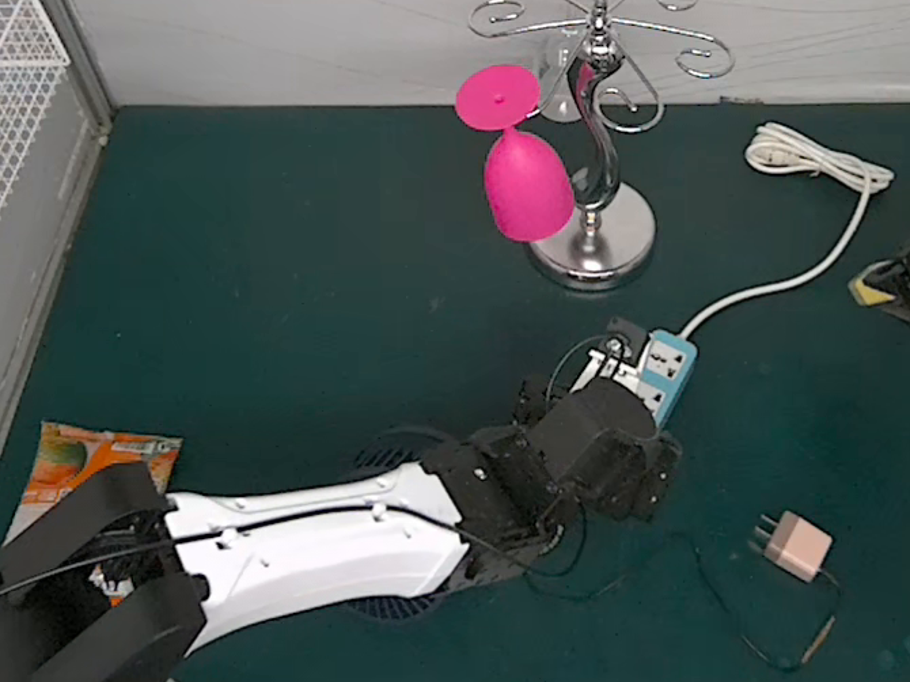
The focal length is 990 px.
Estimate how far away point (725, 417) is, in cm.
97.9
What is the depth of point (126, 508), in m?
0.462
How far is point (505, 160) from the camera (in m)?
0.913
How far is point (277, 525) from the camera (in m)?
0.504
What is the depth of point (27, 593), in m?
0.457
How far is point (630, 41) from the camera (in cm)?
91.6
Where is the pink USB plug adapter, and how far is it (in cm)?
(792, 540), 86.5 cm
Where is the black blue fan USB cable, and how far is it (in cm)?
(693, 541), 88.5 cm
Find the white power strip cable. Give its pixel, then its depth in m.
(772, 148), 1.159 m
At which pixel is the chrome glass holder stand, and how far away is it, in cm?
(596, 84), 93.5 cm
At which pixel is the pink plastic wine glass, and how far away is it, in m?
(527, 189), 0.933 m
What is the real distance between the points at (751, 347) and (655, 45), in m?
0.334
